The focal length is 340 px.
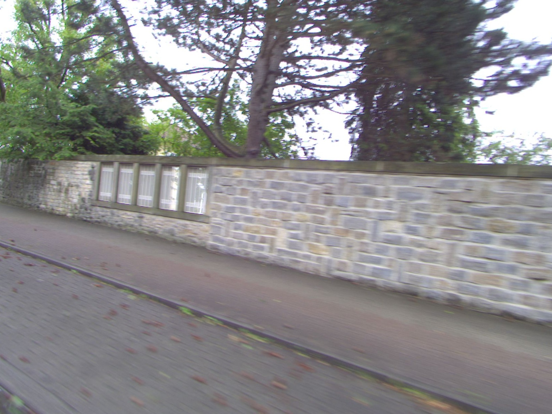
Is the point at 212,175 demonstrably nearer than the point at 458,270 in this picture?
No

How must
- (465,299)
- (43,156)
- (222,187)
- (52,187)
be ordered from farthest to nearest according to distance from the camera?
(52,187), (43,156), (222,187), (465,299)

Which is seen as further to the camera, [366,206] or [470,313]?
[366,206]

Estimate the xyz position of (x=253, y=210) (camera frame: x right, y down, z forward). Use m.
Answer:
(-0.54, 0.09, 7.97)

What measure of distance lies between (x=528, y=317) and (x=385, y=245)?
2.36 metres

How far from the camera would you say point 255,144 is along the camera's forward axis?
10.0m

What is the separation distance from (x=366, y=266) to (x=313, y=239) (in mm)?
1181

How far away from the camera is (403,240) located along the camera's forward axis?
639cm

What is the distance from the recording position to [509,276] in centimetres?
565

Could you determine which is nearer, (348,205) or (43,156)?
(348,205)

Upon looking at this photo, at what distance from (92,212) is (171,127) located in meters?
6.91

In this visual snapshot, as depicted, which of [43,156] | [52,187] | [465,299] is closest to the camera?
[465,299]

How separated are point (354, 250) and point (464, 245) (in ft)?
6.13

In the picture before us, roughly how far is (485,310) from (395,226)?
192 cm

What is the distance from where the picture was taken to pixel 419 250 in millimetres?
6291

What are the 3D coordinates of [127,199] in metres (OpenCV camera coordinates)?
(-4.60, -0.23, 10.32)

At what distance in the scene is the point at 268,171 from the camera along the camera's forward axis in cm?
781

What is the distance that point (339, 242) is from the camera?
6968 millimetres

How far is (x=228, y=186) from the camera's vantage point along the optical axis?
27.3ft

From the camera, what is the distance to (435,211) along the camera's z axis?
6.18m

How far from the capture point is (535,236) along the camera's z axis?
5521 millimetres

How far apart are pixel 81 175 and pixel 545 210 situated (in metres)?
12.3

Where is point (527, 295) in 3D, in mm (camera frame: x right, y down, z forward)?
(3937, 1348, 5539)
